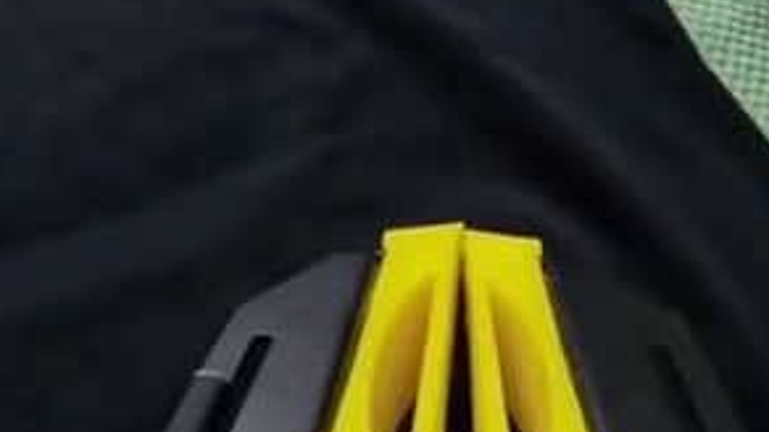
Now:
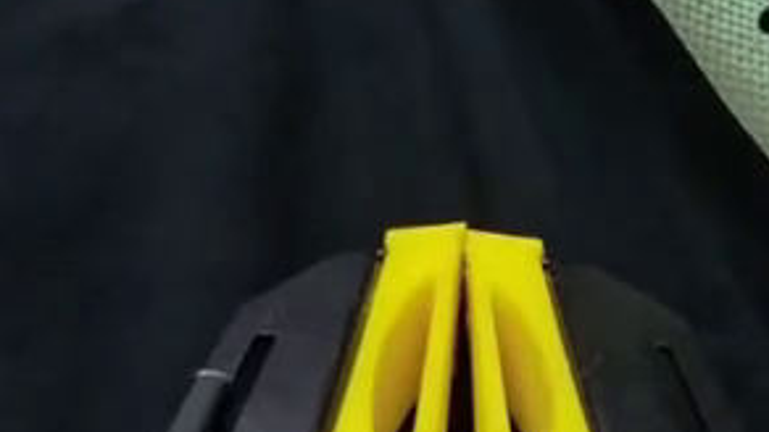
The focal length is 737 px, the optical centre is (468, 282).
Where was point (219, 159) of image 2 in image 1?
[295, 202]
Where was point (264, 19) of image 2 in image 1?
[336, 81]
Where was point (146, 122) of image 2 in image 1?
[231, 172]
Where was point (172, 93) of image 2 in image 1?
[254, 147]
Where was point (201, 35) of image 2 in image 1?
[280, 97]
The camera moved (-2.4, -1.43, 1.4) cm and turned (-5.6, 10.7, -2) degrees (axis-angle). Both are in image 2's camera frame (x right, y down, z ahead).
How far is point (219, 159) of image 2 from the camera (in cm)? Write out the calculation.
Same point in image 1: (295, 202)
Lens distortion: too large to triangulate
Estimated depth: about 18.1 cm
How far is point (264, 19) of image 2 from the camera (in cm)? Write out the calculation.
Same point in image 1: (336, 81)
Lens distortion: too large to triangulate
Estimated depth: about 20.1 cm
